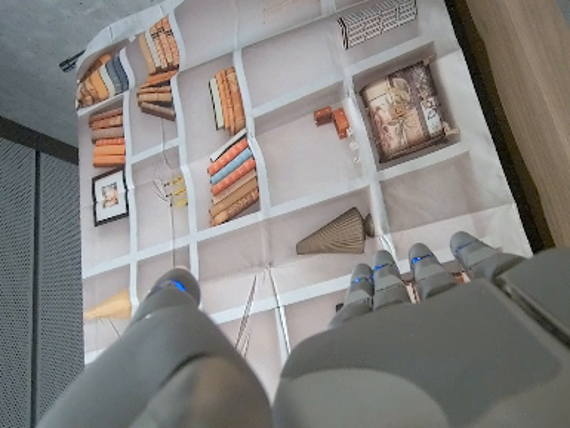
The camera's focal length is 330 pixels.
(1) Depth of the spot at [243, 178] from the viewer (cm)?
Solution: around 65cm
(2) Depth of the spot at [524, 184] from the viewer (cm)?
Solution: around 45cm
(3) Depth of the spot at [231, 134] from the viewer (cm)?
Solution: around 67cm
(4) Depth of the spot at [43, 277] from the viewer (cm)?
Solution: around 134cm
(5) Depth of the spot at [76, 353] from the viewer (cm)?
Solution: around 135cm
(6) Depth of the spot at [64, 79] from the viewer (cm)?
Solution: around 127cm
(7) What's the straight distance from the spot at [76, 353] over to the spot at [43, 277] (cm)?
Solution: around 28cm
